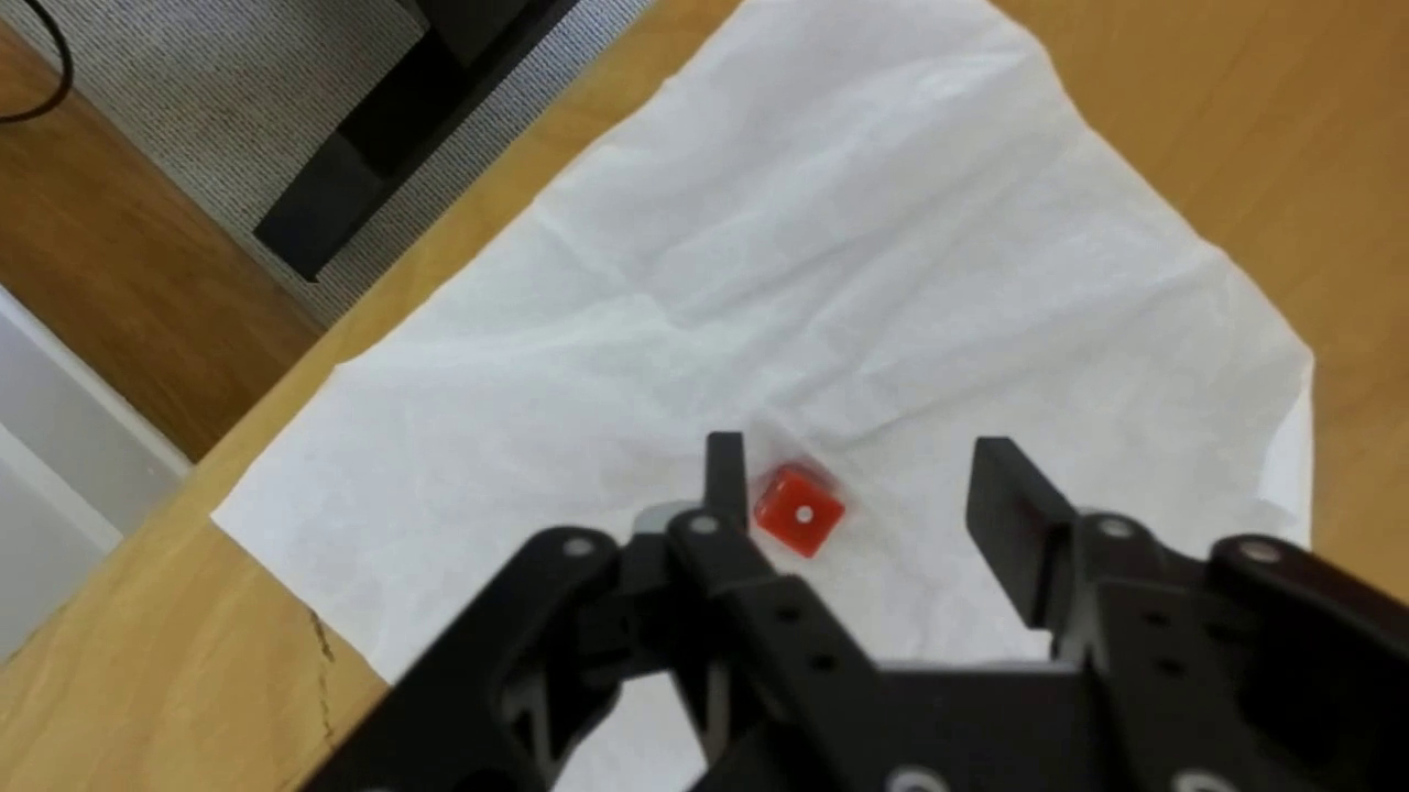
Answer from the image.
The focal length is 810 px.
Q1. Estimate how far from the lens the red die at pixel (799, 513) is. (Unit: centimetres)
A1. about 18.7 cm

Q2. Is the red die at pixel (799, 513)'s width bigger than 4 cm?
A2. no

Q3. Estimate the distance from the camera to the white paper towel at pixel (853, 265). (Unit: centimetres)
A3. about 18.6 cm

